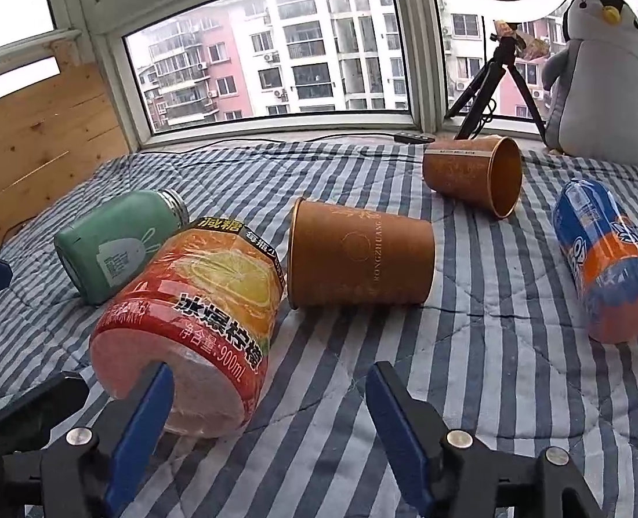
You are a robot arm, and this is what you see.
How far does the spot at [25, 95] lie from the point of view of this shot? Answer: approximately 19.2 inches
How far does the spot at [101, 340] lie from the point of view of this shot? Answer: approximately 5.0 inches
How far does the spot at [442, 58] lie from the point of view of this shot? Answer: approximately 20.3 inches
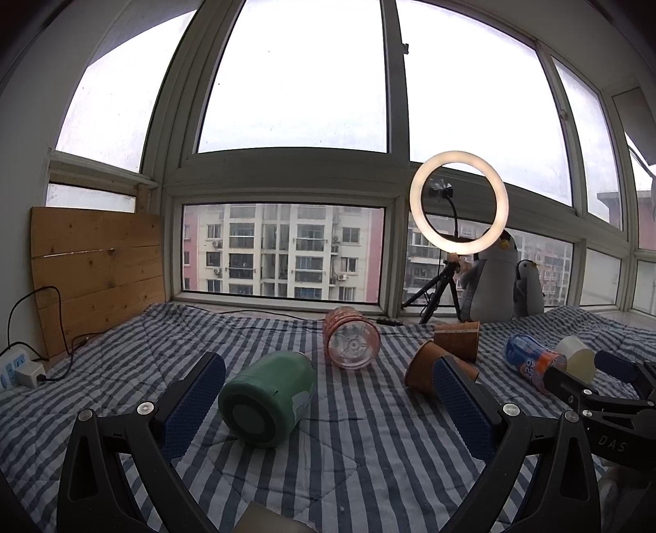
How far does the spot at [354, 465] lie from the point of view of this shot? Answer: approximately 7.2 inches
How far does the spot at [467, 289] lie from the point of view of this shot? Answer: approximately 26.0 inches
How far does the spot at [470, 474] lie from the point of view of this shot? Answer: approximately 6.0 inches
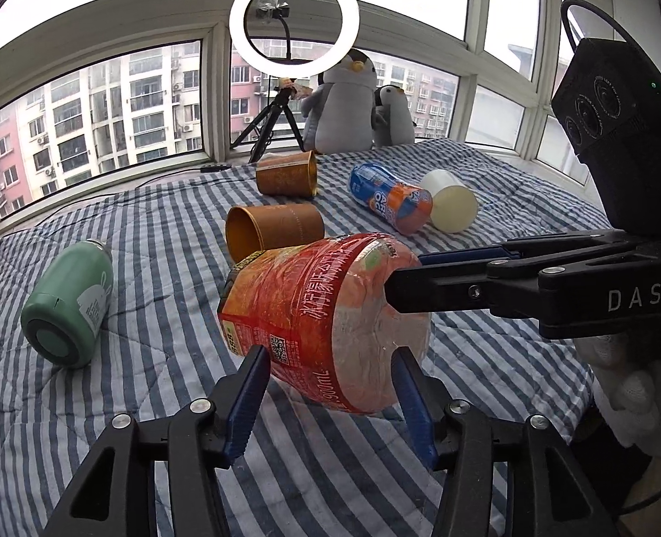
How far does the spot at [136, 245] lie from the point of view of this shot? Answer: approximately 11.8 inches
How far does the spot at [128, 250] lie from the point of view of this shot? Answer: approximately 11.4 inches
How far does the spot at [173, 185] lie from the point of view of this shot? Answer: approximately 17.5 inches
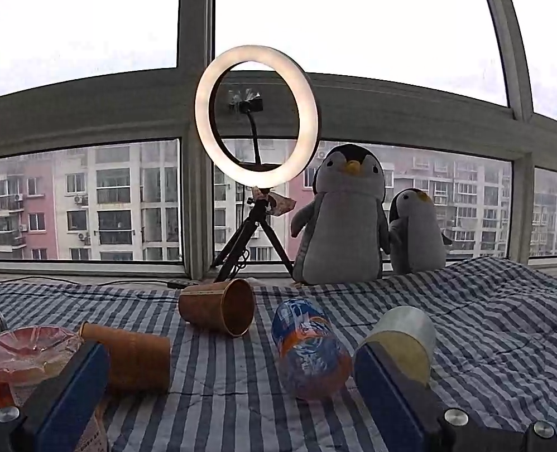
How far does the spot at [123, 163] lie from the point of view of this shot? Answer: approximately 28.4 inches
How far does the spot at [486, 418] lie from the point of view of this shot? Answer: approximately 9.0 inches
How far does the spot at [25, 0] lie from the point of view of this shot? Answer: approximately 23.3 inches
